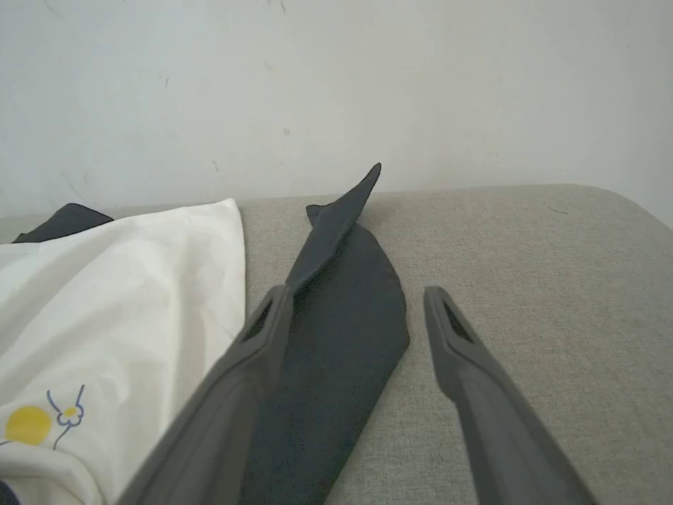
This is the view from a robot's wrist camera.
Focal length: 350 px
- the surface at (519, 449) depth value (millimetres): 59
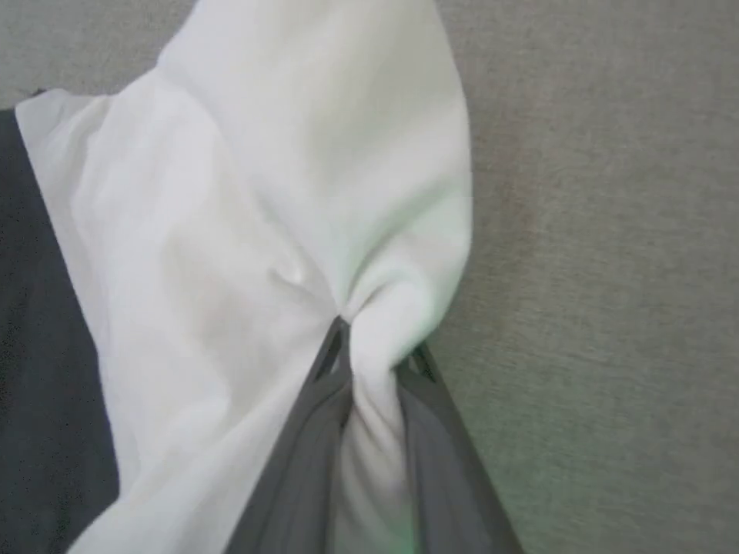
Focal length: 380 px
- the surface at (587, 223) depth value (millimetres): 131
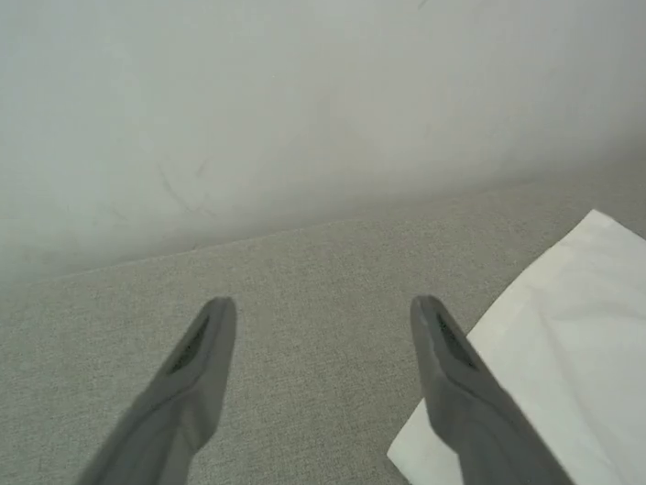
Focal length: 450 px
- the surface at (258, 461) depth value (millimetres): 247
